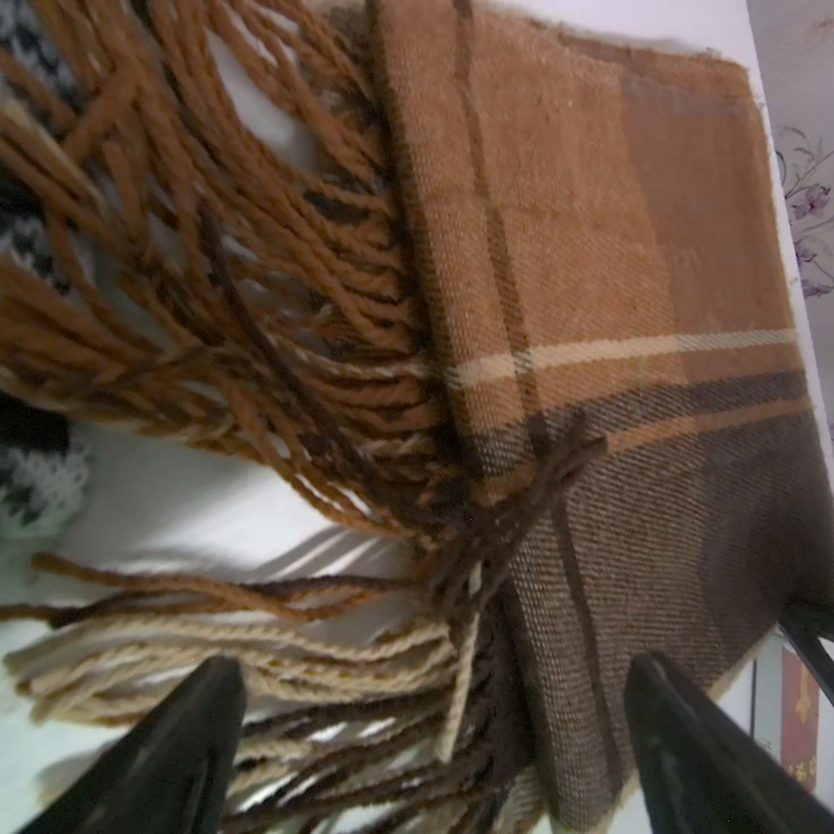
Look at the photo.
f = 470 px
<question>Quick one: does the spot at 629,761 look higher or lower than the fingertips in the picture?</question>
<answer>lower</answer>
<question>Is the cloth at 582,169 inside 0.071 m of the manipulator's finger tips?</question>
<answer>no</answer>
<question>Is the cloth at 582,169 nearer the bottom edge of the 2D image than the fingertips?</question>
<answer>no</answer>
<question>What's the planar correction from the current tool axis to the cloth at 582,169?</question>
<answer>0.054 m right, 0.085 m up</answer>
